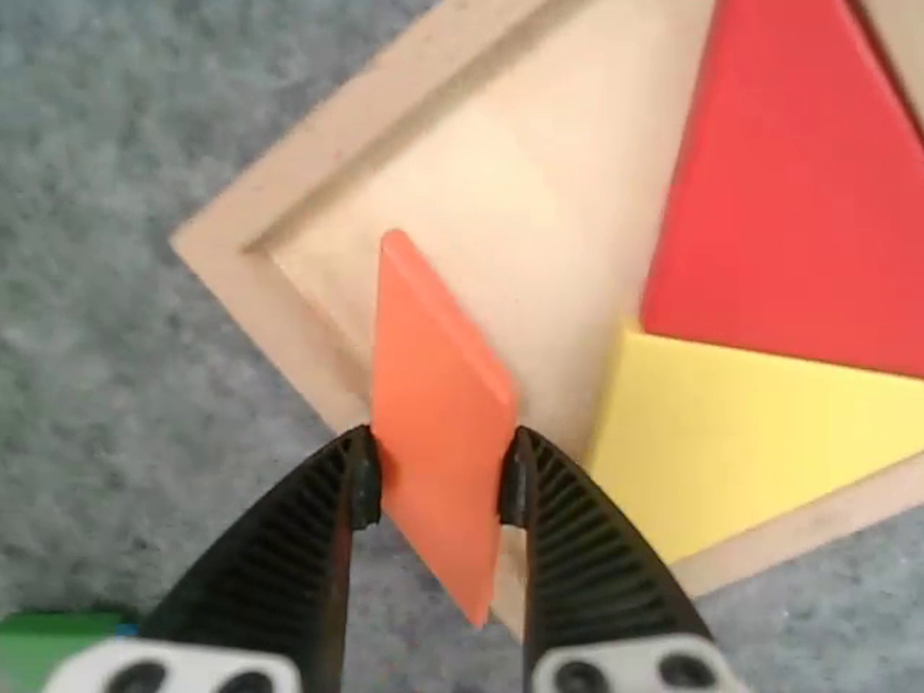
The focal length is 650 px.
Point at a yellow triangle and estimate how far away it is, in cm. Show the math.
Pixel: (750, 433)
Endpoints: (598, 440), (857, 481)
Size in pixels = √((857 - 598)² + (481 - 440)²) = 262 px
Physical size ≈ 4.9 cm
Distance from the camera = focal length × physical size / size in pixels = 650 × 4.9 / 262 = 12.2 cm
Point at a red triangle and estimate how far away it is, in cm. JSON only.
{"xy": [787, 173], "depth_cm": 10.4}
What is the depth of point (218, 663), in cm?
6.9
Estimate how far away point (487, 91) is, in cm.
11.0
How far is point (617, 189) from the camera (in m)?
0.114
